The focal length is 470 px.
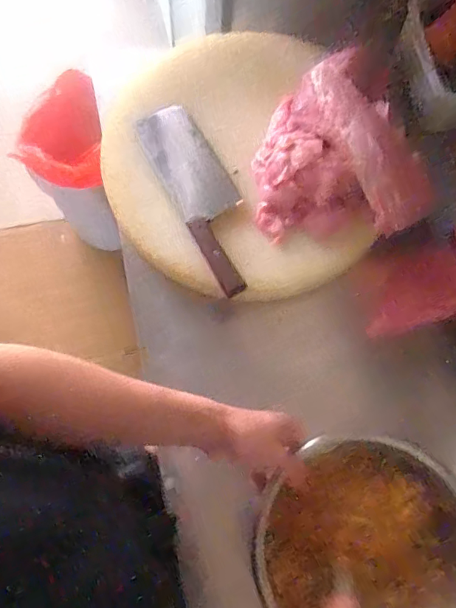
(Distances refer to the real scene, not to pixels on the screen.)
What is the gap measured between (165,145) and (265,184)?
0.512 feet

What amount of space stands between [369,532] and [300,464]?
110mm

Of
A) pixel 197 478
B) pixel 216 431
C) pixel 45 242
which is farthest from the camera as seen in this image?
pixel 45 242

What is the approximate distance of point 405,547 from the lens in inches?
20.29

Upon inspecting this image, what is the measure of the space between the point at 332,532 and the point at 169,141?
534 millimetres

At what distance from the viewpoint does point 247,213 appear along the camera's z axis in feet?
2.077

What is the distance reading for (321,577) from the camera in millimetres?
514

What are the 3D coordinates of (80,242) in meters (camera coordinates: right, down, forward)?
(-0.446, -0.185, 1.427)

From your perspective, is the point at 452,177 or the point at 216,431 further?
the point at 452,177

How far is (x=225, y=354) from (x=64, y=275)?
0.959m

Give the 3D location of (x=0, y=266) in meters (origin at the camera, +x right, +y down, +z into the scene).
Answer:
(-0.706, -0.116, 1.455)

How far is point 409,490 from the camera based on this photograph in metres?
0.509

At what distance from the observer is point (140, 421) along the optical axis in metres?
0.420

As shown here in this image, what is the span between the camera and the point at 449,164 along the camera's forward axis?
632 mm

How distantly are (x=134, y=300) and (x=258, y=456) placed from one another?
0.286m

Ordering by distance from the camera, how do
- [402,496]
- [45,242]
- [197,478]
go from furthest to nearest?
[45,242]
[197,478]
[402,496]

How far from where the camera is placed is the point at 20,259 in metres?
1.460

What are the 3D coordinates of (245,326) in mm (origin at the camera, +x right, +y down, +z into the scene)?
(24, 31, 654)

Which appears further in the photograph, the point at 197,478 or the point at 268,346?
the point at 268,346

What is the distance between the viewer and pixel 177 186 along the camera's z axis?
0.646 m

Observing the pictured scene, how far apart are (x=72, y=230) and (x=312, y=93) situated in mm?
997

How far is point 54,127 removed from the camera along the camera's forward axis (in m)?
1.201
